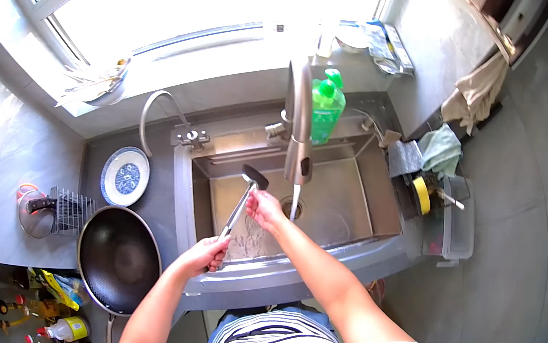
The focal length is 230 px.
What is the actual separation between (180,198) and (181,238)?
4.75 inches

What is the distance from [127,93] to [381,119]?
2.854 feet

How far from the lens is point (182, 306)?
519 millimetres

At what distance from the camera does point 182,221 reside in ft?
2.014

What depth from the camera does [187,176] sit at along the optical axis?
25.81 inches

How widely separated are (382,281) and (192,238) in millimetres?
1029

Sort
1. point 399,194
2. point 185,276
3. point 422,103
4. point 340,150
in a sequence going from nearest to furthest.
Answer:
point 185,276 < point 422,103 < point 399,194 < point 340,150

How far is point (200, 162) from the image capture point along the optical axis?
83.9 cm

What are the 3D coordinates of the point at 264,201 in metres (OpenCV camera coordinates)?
(-0.022, 0.070, 0.521)

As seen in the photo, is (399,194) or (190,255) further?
(399,194)

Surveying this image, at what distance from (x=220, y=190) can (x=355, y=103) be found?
0.728 m

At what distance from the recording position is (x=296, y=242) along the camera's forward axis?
432mm

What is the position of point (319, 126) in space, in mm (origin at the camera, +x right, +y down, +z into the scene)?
(124, -120, 587)

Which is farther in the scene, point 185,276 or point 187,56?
point 187,56

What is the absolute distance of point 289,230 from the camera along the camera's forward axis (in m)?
0.453

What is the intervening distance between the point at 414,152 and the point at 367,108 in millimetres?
260

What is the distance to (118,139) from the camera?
873mm

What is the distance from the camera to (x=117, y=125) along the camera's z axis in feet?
2.079

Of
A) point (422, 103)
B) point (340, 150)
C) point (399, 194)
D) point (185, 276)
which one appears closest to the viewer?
point (185, 276)

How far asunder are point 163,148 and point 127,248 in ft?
1.145

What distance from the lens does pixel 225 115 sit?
2.282 ft

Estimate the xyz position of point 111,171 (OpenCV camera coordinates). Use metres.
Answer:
(-0.558, 0.003, 0.626)
